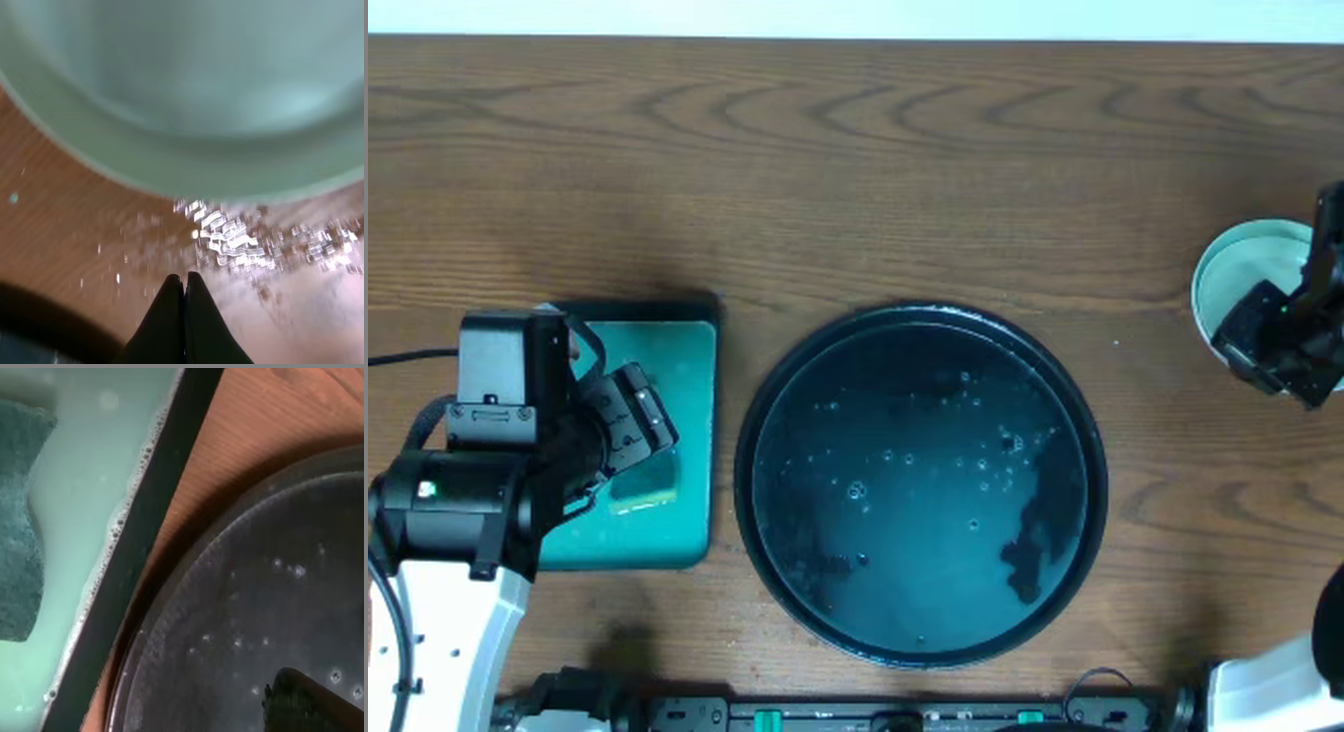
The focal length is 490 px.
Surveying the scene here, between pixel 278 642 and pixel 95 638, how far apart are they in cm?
12.3

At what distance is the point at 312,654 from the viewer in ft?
1.116

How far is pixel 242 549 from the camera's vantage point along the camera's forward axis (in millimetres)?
303

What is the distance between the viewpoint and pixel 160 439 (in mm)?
276

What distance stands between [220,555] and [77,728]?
0.125m

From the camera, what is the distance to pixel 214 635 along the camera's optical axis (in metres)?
0.306

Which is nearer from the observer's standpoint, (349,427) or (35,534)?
(35,534)

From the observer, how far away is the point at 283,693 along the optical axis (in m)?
0.098

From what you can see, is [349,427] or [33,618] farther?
[349,427]

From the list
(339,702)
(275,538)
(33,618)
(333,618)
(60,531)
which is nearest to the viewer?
(339,702)

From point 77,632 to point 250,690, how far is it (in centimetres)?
11.9

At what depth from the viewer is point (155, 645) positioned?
0.286m

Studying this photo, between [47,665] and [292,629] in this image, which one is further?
[292,629]

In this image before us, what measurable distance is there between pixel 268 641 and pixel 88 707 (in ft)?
0.405

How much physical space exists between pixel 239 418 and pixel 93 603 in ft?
0.462

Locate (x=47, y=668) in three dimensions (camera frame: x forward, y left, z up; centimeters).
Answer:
(26.1, 7.3, -6.5)

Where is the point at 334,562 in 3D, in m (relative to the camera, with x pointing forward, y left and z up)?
(0.340, -0.094, -0.007)

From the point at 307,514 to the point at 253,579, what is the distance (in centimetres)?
5.2

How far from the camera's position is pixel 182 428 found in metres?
0.273

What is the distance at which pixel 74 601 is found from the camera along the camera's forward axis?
0.264 m

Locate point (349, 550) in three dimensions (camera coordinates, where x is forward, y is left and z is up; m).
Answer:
(0.342, -0.103, 0.000)

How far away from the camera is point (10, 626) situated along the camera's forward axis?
0.736ft

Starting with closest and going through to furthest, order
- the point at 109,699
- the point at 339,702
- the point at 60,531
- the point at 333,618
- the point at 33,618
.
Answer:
the point at 339,702, the point at 33,618, the point at 60,531, the point at 109,699, the point at 333,618
